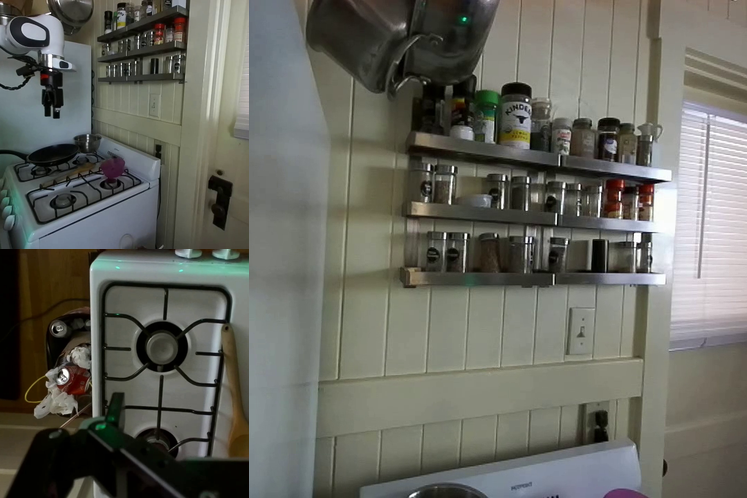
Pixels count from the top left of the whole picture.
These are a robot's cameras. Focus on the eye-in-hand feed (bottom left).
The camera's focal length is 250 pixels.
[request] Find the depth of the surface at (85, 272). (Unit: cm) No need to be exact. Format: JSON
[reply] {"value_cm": 133}
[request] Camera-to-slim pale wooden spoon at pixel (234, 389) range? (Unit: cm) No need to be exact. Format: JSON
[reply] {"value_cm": 46}
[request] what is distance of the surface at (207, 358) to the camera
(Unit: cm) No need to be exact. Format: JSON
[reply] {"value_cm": 49}
